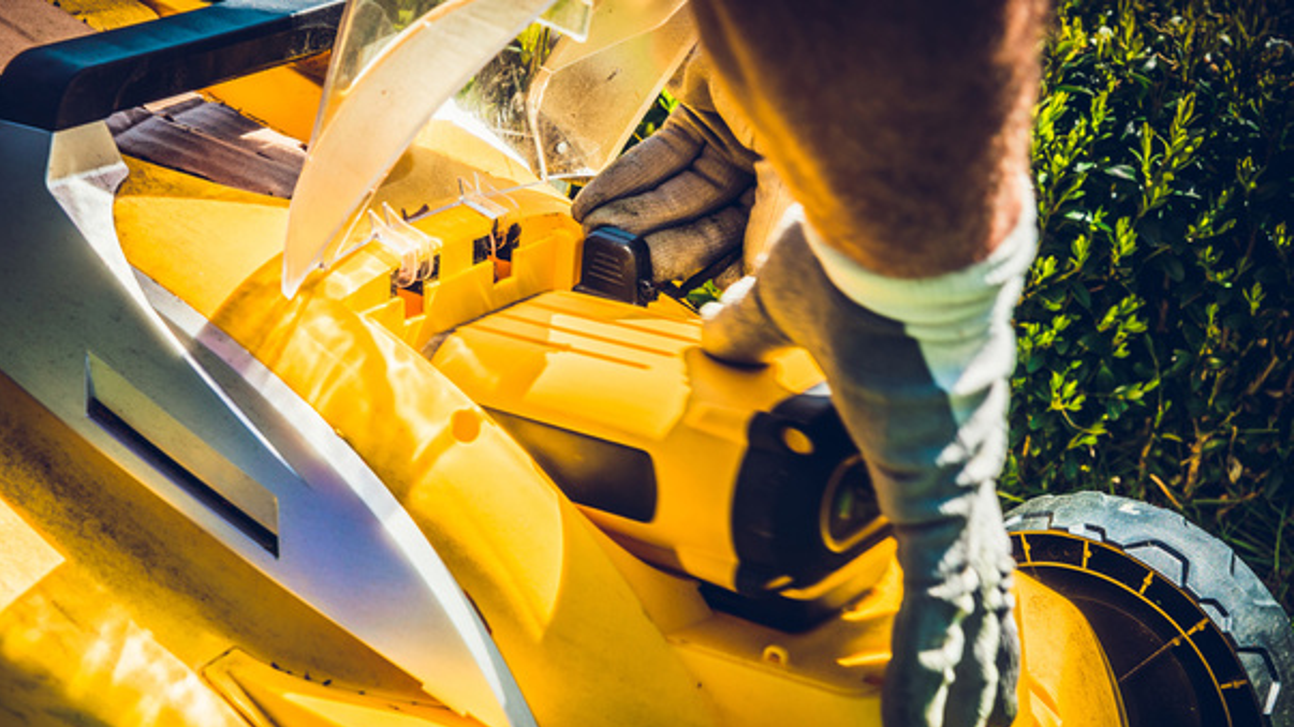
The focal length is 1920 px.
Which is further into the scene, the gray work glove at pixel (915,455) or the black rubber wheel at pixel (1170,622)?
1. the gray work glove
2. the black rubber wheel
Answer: 2
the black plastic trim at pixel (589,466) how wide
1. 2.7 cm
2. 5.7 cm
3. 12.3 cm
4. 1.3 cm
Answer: 1
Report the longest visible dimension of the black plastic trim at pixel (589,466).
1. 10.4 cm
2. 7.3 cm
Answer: 2
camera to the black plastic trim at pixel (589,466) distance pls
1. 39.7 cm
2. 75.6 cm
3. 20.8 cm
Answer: 2
